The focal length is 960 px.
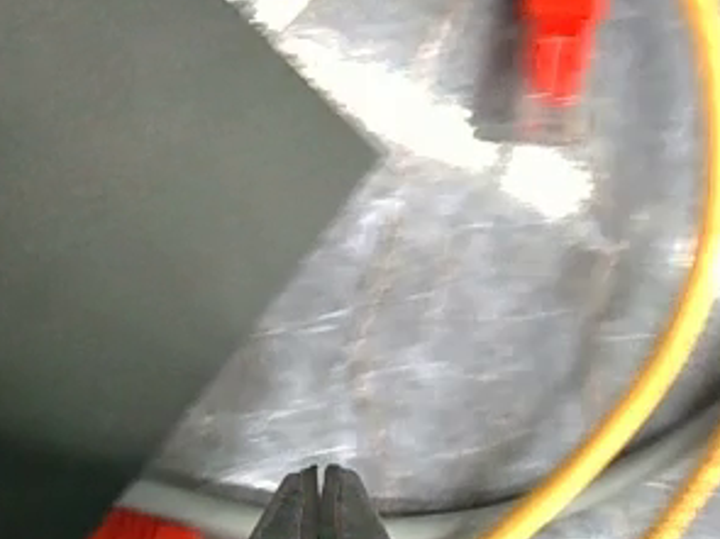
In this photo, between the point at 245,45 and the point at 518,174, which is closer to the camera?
the point at 245,45

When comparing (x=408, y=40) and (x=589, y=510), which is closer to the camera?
(x=408, y=40)

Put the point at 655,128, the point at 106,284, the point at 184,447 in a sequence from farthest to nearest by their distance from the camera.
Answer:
the point at 655,128, the point at 184,447, the point at 106,284

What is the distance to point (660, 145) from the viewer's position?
0.636 feet

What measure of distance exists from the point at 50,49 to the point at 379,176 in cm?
6.8

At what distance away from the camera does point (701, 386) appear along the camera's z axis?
0.677ft

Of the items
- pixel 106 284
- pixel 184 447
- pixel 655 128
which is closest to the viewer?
pixel 106 284

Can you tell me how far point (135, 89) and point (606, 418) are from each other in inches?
4.49

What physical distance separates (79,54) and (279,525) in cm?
6.5

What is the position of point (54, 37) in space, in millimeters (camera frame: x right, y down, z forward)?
(-38, -29, 122)

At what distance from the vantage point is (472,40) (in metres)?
0.18

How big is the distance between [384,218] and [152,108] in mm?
59

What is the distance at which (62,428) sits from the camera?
0.13m

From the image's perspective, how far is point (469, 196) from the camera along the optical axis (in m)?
0.18

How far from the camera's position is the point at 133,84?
0.417 feet

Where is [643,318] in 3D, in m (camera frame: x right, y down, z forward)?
(0.058, 0.010, 0.198)

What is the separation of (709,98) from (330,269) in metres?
0.08

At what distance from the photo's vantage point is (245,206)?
5.33 inches

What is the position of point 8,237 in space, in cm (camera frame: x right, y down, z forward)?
(-4.5, -0.4, 12.2)

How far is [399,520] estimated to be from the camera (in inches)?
7.25

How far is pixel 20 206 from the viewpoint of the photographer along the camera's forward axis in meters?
0.12

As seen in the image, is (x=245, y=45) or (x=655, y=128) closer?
(x=245, y=45)

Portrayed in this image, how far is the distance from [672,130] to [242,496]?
0.362 feet
